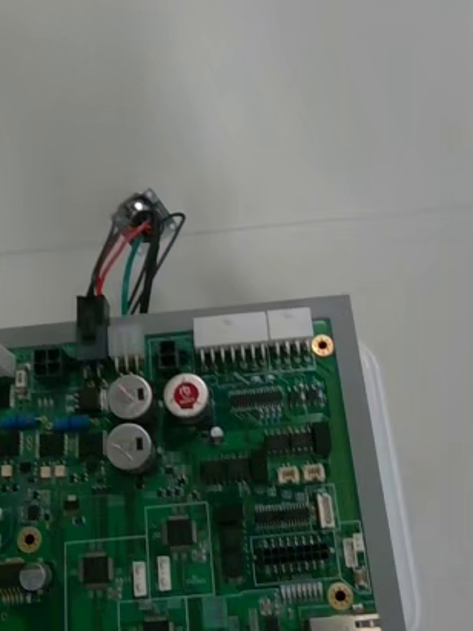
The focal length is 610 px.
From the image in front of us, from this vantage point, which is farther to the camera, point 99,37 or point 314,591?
point 99,37

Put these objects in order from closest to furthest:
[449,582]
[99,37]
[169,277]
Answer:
1. [449,582]
2. [169,277]
3. [99,37]

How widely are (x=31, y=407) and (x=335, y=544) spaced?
137 millimetres

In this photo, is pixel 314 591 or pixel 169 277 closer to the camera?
pixel 314 591

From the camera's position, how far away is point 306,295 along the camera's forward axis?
424 mm

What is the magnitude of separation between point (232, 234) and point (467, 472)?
0.225m

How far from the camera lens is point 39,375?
0.250 meters

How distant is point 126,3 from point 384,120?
0.838ft

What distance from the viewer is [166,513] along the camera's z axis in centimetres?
23.7

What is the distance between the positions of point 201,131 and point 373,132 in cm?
13.4

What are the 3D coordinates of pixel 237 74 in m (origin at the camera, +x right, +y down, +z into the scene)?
(0.000, -0.199, 0.509)

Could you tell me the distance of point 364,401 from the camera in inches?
9.96

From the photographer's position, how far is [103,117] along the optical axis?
0.493 meters

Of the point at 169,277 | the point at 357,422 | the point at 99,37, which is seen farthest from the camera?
the point at 99,37

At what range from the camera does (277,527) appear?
0.768ft

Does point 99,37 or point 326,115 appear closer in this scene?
point 326,115

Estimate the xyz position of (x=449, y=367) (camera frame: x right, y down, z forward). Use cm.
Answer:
(13.9, 3.5, 40.1)

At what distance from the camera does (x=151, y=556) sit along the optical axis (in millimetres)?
231

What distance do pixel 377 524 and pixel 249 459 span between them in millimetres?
56

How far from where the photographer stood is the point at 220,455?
0.245 meters

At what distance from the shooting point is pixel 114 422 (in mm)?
248

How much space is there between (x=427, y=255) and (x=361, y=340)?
0.082 m

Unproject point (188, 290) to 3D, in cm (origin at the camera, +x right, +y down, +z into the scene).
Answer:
(-3.4, -1.7, 42.6)
